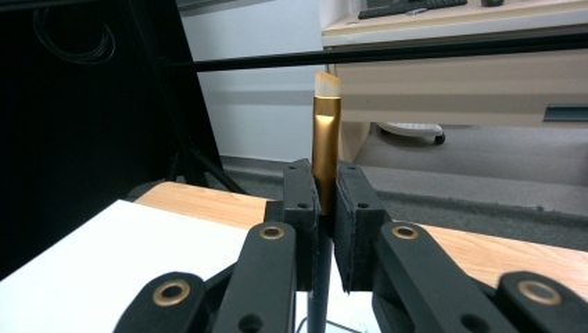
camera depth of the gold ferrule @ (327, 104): 3.6 inches.
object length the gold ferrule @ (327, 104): 1.5 inches.
